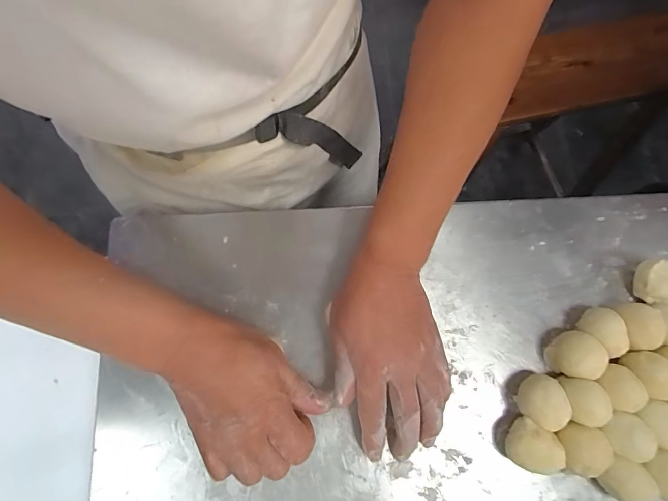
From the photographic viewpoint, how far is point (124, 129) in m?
0.26

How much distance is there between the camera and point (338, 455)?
1.144 feet

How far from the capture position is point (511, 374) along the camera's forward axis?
37.0 centimetres

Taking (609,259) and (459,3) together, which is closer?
(459,3)

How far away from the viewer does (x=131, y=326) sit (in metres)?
0.29

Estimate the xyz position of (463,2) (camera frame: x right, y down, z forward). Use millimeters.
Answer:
(84, -160, 257)

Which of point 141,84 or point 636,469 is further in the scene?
point 636,469

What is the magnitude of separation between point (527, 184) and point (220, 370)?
1278mm

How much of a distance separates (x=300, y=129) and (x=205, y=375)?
0.715 ft

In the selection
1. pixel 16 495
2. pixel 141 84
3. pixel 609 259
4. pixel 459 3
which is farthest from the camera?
pixel 16 495

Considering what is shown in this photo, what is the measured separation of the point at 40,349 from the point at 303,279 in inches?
25.22

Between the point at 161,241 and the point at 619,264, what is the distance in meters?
0.46

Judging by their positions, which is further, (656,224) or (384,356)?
(656,224)

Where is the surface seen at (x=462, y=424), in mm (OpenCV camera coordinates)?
(116, 157, 359)

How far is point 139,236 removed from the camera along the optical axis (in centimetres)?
38.9

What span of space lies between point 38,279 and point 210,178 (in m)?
0.17

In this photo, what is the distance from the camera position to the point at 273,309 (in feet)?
1.25

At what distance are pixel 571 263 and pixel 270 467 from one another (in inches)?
13.44

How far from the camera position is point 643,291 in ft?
1.24

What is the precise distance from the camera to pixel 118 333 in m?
0.29

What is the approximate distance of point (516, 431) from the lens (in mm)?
337

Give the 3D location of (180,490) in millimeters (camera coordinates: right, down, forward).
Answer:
(-129, 201, 334)

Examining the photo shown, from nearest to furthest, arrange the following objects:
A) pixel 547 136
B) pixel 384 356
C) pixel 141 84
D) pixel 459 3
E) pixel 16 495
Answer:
pixel 141 84 < pixel 459 3 < pixel 384 356 < pixel 16 495 < pixel 547 136
